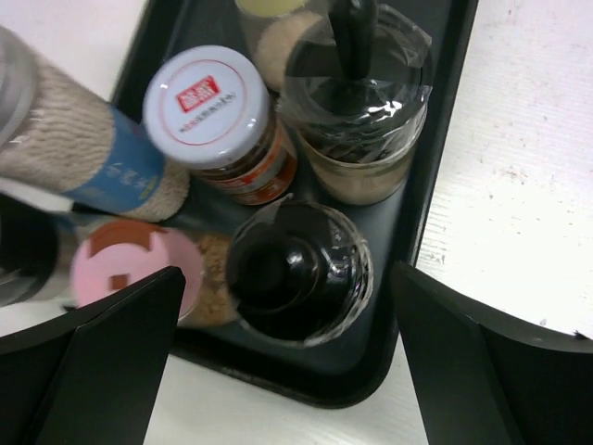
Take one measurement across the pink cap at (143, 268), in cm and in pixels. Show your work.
Actual span ≈ 5.8 cm
Endpoints: (73, 259), (203, 276)
Span in pixels = √((203 − 73)² + (276 − 259)²) = 131 px
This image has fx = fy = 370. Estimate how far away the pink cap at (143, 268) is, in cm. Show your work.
Distance = focal length × actual span ÷ span in pixels = 370 × 5.8 ÷ 131 = 16.4 cm
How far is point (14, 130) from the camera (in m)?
0.143
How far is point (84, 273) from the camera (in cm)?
15.7
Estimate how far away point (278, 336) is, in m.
0.139
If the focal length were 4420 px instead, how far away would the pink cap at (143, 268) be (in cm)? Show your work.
Distance = focal length × actual span ÷ span in pixels = 4420 × 5.8 ÷ 131 = 195.7 cm
